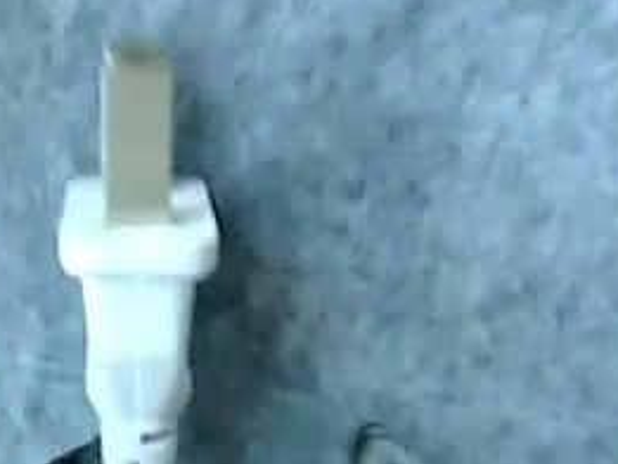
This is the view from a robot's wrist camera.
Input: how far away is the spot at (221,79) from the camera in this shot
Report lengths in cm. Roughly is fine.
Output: It's roughly 11 centimetres from the lens.
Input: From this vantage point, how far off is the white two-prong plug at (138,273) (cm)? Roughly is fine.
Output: Around 10 centimetres.
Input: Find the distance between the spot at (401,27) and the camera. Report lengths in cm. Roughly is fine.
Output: Close to 11 centimetres.
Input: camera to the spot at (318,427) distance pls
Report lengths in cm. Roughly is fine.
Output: About 12 centimetres from the camera.
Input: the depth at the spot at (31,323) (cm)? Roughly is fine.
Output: 12 centimetres.
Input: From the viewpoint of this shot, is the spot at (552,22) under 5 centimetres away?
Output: No
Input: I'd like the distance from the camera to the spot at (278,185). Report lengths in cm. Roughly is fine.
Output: Somewhere near 12 centimetres.
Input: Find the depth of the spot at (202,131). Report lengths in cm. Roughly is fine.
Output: Roughly 11 centimetres.
